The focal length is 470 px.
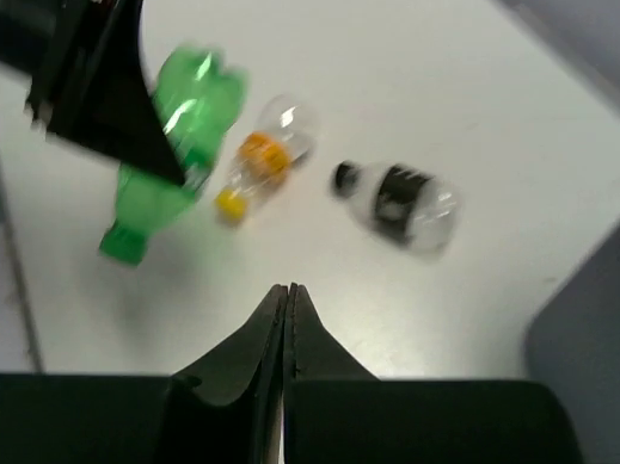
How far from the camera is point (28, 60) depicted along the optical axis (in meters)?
0.282

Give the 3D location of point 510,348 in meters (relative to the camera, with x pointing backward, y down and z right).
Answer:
(-0.441, 0.112, 0.191)

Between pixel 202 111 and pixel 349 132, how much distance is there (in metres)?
0.232

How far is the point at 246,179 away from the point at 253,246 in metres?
0.077

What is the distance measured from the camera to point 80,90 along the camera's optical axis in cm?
27.5

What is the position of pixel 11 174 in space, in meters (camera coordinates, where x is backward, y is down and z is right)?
(-0.561, -0.069, -0.361)

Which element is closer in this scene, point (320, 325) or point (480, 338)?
point (320, 325)

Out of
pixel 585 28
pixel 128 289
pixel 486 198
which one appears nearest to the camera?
pixel 128 289

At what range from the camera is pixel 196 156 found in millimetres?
388

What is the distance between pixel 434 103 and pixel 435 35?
0.133 metres

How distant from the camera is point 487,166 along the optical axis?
21.67 inches

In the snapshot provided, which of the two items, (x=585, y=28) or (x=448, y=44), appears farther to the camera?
(x=448, y=44)

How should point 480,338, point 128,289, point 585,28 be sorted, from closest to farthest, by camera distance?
point 480,338
point 128,289
point 585,28

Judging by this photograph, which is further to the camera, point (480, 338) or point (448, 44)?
point (448, 44)

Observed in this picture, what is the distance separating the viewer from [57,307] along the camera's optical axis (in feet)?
1.557

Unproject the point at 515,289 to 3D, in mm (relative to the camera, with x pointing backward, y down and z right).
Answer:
(-472, 58, 209)

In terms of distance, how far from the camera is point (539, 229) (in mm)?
507

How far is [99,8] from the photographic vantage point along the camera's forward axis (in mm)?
280

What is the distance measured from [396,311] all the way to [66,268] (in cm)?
35.0

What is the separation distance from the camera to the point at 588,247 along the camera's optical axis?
49.5 centimetres

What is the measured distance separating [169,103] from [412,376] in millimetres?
323

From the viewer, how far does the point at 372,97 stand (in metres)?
0.609

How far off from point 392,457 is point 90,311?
0.501 m
